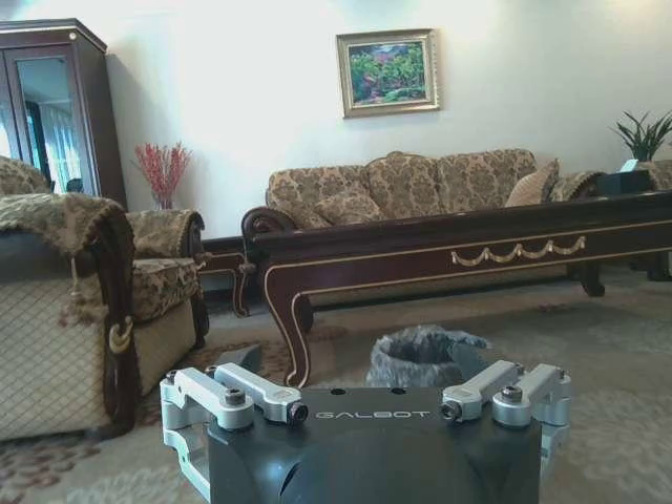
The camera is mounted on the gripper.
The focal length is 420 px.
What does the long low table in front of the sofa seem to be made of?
It seems to be made of dark, polished wood.
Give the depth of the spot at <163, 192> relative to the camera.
3.18 meters.
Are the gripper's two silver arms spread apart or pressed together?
The two silver arms are spread apart.
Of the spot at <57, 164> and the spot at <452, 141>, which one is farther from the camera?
The spot at <452, 141>.
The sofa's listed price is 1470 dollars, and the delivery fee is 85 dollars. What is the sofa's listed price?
1470 dollars
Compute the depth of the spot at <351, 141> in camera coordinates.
3.45 meters.
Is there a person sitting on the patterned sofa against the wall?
No, nobody is.
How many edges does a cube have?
Twelve edges
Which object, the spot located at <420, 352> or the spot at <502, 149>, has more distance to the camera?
The spot at <502, 149>.
